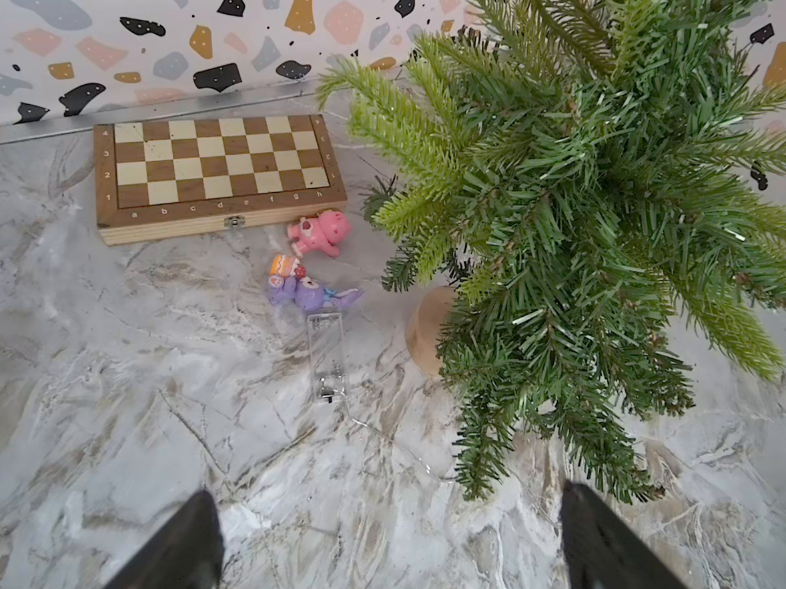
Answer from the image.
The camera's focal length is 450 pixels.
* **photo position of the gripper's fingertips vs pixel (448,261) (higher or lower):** Lower.
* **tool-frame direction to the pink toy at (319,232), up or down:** Down.
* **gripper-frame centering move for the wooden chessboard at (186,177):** Left: 21.0 centimetres, down: 5.0 centimetres.
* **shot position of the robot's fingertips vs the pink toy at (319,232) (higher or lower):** Lower.
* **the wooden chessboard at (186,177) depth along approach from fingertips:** 37.6 centimetres.
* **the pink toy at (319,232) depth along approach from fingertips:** 36.9 centimetres.
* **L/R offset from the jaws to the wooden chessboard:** Left: 21.0 centimetres.
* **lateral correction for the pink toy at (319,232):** Left.
